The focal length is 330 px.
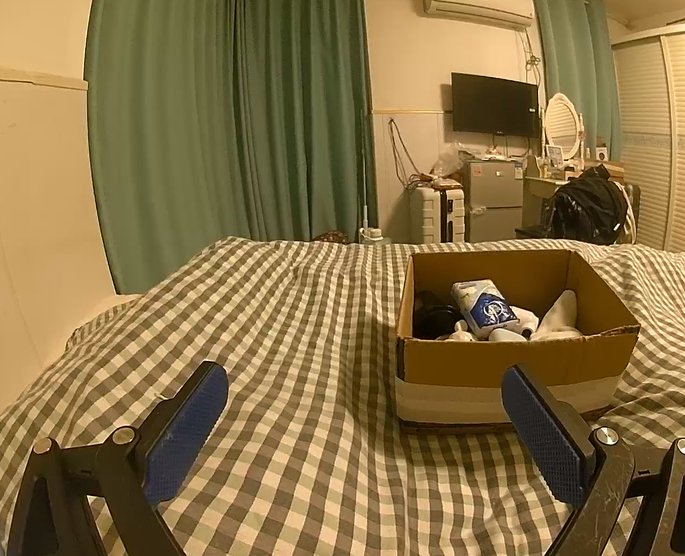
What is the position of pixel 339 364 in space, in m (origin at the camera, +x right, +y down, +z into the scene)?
(-0.003, 0.089, 0.335)

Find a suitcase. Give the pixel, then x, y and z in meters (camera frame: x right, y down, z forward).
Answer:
[437,214], at (0.550, -0.371, 1.865)

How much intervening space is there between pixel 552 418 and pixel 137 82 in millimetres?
1281

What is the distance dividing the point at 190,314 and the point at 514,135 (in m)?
2.508

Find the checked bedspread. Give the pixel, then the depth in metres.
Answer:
(296, 333), 0.376 metres

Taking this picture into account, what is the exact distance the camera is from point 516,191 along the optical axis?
1.871m

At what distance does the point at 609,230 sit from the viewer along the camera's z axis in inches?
43.75

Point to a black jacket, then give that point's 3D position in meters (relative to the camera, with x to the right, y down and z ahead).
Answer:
(586, 211), at (1.064, -0.289, 1.157)

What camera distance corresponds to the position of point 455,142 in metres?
2.090

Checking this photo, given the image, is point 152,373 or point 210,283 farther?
point 210,283

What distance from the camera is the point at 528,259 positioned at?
363mm

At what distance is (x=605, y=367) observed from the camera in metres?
0.207

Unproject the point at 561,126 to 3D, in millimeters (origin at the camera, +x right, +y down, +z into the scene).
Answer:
(1671, -1173, 1976)

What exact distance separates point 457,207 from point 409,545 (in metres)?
1.895

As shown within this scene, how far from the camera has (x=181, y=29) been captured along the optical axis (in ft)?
3.423

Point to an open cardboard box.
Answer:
(513, 360)

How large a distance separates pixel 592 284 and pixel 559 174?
2192mm

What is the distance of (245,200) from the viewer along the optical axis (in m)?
2.191

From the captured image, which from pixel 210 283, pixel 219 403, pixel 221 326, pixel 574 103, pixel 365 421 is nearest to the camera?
pixel 219 403

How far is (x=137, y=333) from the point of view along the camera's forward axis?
9.49 inches

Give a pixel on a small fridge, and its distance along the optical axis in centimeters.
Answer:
(494,200), 187.8 centimeters

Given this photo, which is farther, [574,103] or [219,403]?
[574,103]
